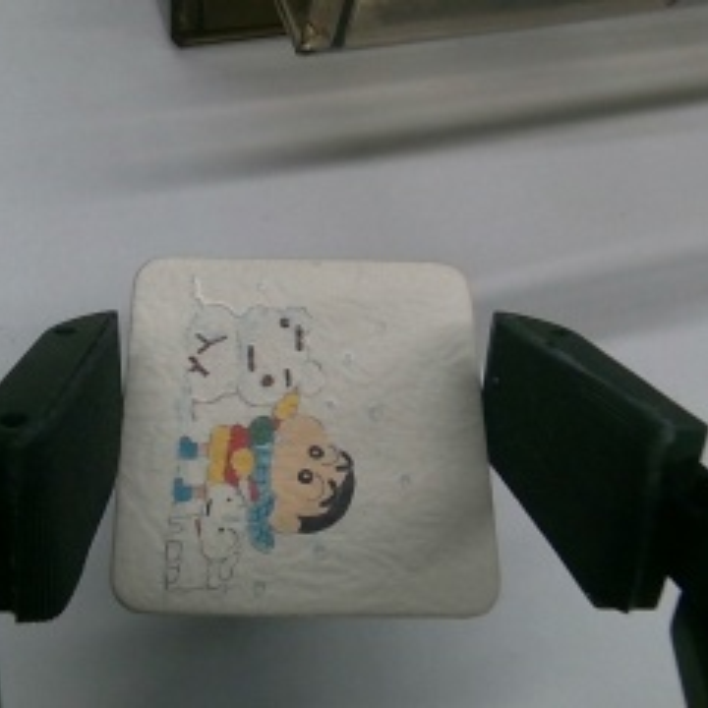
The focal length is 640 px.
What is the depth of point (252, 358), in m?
0.10
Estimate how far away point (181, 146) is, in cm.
18.5
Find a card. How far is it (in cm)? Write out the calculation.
Position in the image: (302, 494)
Opposite edges: (125, 438), (482, 438)
Apparent span = 482 - 125 = 357 px
Physical span: about 5.4 cm
Depth = focal length * physical span / apparent span = 640 * 5.4 / 357 = 9.7 cm
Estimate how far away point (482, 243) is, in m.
0.18
